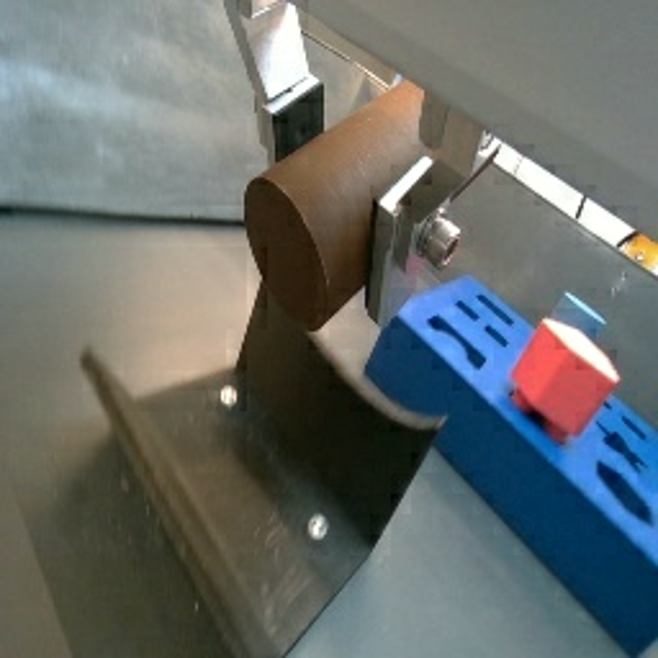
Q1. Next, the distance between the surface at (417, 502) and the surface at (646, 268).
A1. 42.0 centimeters.

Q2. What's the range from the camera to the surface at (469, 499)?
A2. 28.8 centimeters.

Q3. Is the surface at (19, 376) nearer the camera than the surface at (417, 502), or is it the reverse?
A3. The surface at (19, 376).

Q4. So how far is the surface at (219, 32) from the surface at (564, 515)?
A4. 46.0 centimeters.

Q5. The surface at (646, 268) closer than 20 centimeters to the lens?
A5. No.

